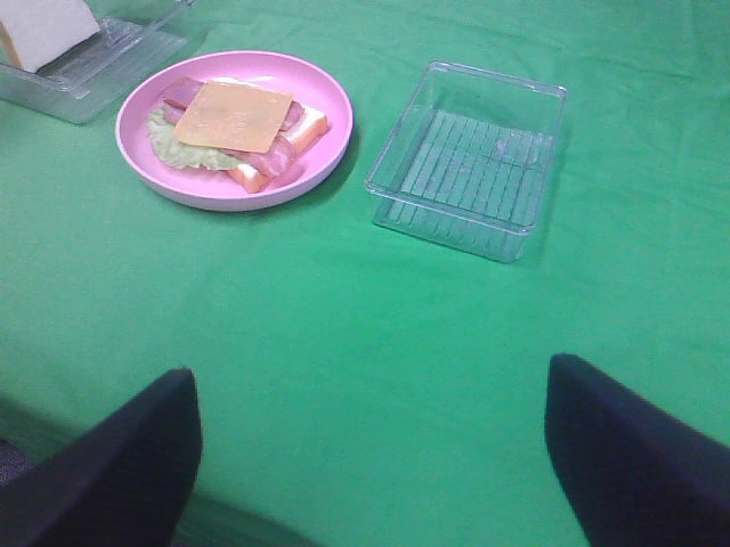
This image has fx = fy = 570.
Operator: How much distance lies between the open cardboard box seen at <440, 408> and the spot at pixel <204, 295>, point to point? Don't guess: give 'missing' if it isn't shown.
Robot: missing
Operator: Could you estimate how far the box seen at <467, 158> is from the camera? Don't guess: give 'missing' if it isn't shown.
Robot: 52.8 cm
Operator: Need depth of the plate seen at <136, 158> from the camera. Don't guess: give 'missing' if it isn't shown.
Robot: 48.3 cm
